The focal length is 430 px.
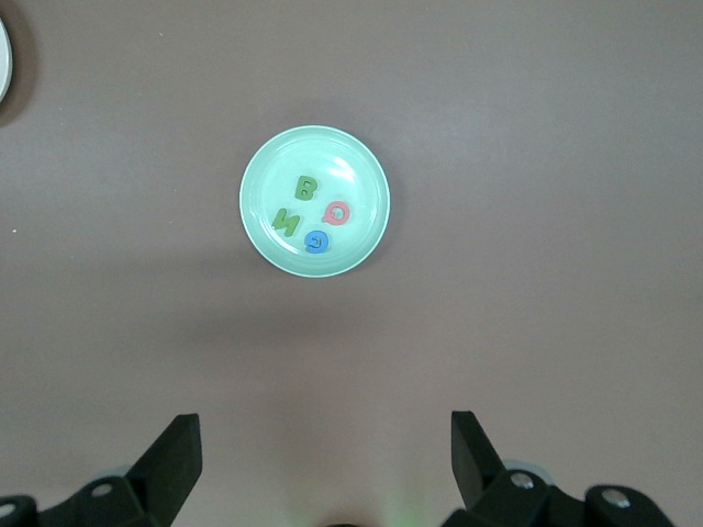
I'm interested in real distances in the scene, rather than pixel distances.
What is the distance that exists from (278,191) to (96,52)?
0.30 metres

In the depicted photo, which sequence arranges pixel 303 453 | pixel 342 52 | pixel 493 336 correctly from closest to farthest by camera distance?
pixel 342 52
pixel 493 336
pixel 303 453

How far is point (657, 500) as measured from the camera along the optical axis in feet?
2.13

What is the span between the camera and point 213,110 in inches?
22.22

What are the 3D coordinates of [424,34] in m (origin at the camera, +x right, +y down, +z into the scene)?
(0.090, -0.295, 0.539)

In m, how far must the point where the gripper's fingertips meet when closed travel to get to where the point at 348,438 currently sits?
0.53

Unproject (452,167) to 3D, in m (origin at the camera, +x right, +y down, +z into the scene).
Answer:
(0.131, -0.131, 0.568)

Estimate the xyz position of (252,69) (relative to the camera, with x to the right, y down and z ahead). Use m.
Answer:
(-0.134, -0.256, 0.554)

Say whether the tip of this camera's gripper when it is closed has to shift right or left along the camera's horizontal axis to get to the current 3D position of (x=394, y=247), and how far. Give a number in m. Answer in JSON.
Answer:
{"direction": "right", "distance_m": 0.067}

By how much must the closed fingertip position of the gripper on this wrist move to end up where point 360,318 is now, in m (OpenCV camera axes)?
(0.021, 0.017, 0.447)

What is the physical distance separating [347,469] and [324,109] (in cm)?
53.3

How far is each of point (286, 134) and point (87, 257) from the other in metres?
0.34

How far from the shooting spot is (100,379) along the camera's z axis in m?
0.64

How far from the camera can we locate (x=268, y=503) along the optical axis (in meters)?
0.67

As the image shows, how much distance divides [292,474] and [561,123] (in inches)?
25.27

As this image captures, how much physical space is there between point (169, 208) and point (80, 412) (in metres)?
0.36

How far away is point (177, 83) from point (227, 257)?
0.787 ft

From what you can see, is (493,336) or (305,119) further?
(493,336)

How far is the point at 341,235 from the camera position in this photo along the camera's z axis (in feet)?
1.93

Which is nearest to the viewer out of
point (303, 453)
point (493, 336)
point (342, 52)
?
point (342, 52)

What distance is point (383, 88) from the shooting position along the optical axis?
55.3 centimetres

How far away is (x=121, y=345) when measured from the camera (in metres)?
0.63

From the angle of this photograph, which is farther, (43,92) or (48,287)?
(48,287)

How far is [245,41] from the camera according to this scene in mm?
547

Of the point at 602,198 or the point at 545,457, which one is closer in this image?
the point at 602,198

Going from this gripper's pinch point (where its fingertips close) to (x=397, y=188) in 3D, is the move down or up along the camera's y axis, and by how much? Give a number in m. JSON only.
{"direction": "up", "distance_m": 0.164}

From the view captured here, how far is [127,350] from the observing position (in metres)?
0.63
